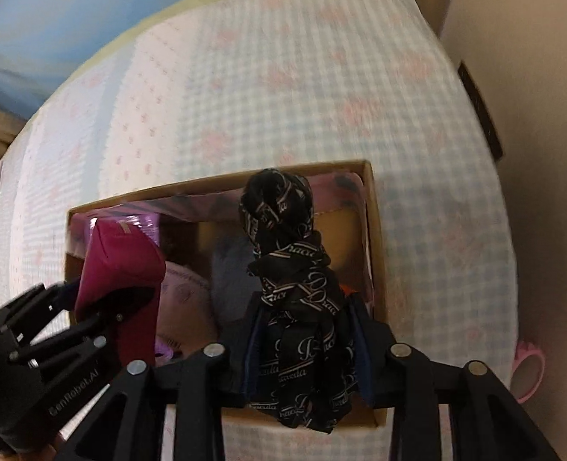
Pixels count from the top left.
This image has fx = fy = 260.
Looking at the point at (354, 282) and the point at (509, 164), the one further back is the point at (509, 164).
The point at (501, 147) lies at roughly 13 inches from the camera.
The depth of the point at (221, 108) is 12 inches.
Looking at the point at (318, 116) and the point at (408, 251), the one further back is the point at (318, 116).
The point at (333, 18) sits 11 inches from the camera.
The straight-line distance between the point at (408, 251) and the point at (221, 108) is 11 inches.
